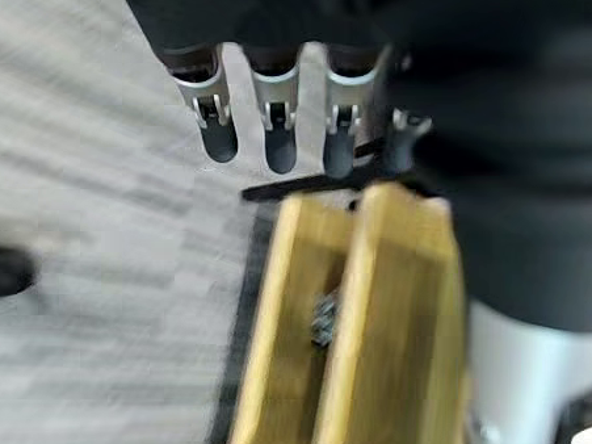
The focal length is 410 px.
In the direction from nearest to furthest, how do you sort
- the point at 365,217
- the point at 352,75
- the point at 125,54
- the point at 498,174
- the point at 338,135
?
the point at 498,174 < the point at 352,75 < the point at 338,135 < the point at 365,217 < the point at 125,54

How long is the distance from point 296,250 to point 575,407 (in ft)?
2.089

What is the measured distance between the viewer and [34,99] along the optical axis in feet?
1.939

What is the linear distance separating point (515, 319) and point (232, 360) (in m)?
0.740

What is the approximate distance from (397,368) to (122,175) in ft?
1.614

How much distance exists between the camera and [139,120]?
0.666 meters

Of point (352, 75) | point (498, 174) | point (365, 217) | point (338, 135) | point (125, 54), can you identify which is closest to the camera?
point (498, 174)

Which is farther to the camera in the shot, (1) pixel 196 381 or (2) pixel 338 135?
(1) pixel 196 381

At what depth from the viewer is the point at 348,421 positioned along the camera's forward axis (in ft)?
1.656

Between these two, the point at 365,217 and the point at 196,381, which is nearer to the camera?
the point at 365,217

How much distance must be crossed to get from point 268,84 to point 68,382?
611 mm

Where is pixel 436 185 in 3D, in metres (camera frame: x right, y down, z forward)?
(0.024, -0.006, 0.068)

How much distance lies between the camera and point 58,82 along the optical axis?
607mm

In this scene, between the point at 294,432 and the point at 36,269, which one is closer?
the point at 36,269

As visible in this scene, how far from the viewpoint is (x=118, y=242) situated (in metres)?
0.645

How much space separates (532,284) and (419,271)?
0.558 m

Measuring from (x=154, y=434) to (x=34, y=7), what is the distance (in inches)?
24.99

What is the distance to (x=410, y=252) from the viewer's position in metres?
0.577

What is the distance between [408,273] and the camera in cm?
57.4

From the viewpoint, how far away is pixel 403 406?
1.814ft

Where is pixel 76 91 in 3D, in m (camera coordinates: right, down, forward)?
(-0.304, -0.182, 0.620)

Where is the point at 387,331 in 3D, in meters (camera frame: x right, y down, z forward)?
(0.126, 0.151, 0.548)

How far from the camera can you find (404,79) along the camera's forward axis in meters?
0.062
